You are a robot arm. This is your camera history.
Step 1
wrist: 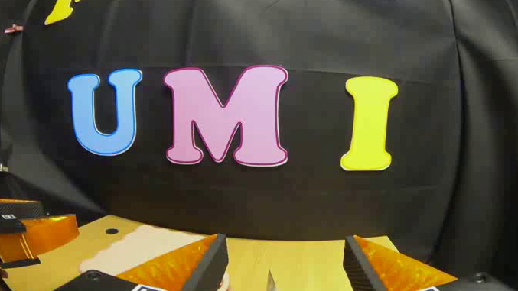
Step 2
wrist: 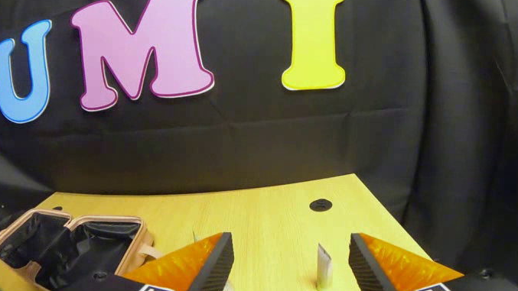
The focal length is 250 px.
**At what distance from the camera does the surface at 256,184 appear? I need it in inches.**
27.3 inches.

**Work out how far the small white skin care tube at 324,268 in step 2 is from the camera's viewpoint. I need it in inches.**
11.5 inches.

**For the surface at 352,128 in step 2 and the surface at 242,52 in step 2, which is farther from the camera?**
The surface at 352,128 in step 2.

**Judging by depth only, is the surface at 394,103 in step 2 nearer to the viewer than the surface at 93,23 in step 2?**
No.

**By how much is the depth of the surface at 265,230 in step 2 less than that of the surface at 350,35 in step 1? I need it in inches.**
4.6 inches.

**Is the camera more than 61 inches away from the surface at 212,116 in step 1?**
No.

